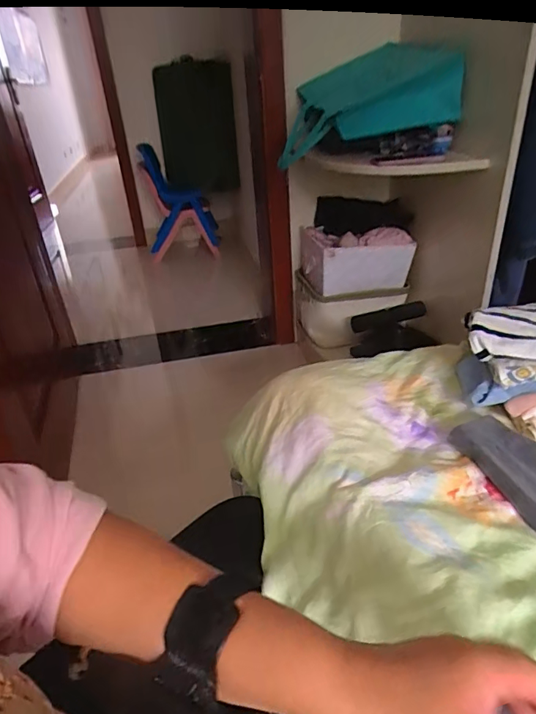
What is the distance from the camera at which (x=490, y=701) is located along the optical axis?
0.249 metres

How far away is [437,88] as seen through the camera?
105.9cm

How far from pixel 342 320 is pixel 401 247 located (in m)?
0.281

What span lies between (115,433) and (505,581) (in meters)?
1.751

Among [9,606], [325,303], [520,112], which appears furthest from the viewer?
[325,303]

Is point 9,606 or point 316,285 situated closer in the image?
point 9,606

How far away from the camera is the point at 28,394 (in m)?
1.593

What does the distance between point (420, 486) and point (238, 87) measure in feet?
5.426

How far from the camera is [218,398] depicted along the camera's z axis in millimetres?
1867

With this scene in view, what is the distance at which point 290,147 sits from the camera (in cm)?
136.5

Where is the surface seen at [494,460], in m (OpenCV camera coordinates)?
(0.246, 0.112, 0.513)

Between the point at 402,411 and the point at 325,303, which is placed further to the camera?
the point at 325,303

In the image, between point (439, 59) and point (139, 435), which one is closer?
point (439, 59)

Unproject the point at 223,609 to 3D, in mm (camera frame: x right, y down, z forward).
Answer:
(-26, 146, 272)

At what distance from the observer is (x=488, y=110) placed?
1.116 metres

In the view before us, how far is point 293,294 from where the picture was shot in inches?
66.06

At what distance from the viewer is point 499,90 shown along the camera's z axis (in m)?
1.053

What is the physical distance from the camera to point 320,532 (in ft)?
1.595

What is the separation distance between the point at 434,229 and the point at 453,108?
395 millimetres

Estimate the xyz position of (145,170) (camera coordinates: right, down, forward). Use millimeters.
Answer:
(-624, -951, 2401)

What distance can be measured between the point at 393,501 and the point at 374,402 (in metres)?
0.162

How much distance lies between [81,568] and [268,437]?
0.346 meters

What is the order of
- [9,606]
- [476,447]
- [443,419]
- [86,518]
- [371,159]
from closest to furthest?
[9,606]
[86,518]
[476,447]
[443,419]
[371,159]
